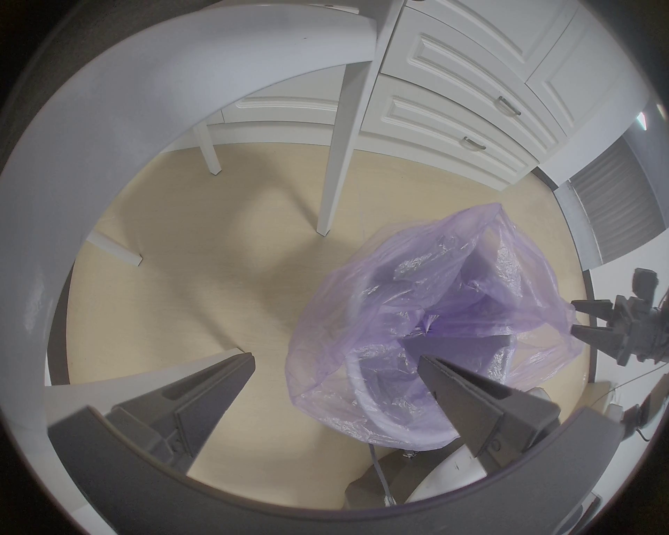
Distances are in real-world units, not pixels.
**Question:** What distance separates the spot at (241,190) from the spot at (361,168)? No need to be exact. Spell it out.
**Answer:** Thirty-six centimetres

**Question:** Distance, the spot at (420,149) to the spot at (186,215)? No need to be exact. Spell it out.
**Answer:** Seventy-six centimetres

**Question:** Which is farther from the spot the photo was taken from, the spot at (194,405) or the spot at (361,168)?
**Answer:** The spot at (361,168)

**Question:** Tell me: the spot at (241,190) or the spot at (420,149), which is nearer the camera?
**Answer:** The spot at (241,190)

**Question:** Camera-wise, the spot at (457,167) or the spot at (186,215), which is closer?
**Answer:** The spot at (186,215)

